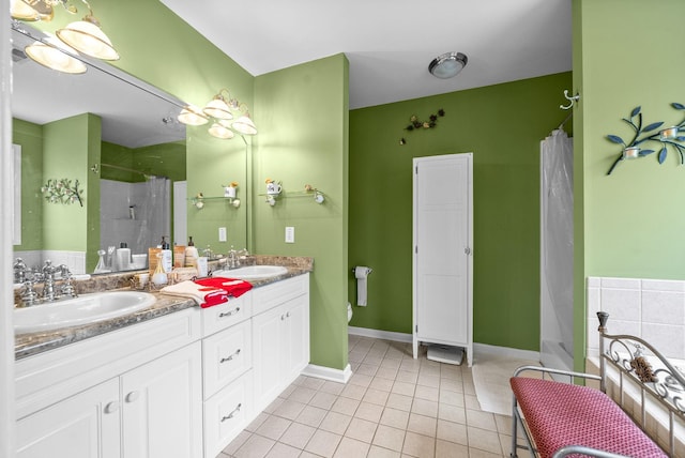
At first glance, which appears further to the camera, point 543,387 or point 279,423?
point 279,423

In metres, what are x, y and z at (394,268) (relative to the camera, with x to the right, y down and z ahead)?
(0.57, 0.43, 2.91)

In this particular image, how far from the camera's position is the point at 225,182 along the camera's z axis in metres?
2.18

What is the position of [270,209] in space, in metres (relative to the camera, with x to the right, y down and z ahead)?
(-0.63, -0.17, 2.31)

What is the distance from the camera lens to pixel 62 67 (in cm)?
122

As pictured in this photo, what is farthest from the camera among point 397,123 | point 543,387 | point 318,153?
point 397,123

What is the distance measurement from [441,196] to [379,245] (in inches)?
34.8

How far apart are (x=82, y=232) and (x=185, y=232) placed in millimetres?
571

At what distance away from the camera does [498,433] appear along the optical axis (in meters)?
1.56

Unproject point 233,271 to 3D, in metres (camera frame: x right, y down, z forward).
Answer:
(-0.83, 0.32, 2.02)

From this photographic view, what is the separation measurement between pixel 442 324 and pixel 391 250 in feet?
2.93

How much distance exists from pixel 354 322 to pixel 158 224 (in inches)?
87.1

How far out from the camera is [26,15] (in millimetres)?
1108

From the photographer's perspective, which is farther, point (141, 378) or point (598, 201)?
point (598, 201)

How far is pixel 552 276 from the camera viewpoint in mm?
2193

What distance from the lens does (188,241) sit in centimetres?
185

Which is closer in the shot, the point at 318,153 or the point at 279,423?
the point at 279,423

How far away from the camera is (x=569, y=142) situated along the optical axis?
2074mm

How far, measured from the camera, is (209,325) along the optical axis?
1.25 meters

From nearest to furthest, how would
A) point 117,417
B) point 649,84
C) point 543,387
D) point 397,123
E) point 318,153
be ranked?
point 117,417 → point 543,387 → point 649,84 → point 318,153 → point 397,123

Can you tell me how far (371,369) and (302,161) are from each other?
74.1 inches

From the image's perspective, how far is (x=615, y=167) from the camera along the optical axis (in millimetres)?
1396

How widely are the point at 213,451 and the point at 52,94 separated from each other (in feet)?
5.97
